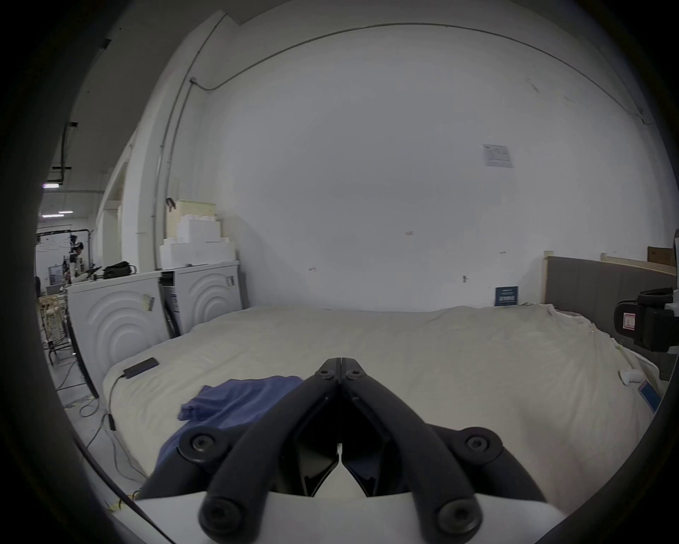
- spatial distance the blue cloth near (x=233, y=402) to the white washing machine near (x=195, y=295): 90.6 centimeters
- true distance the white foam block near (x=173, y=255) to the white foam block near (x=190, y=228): 21.7 centimeters
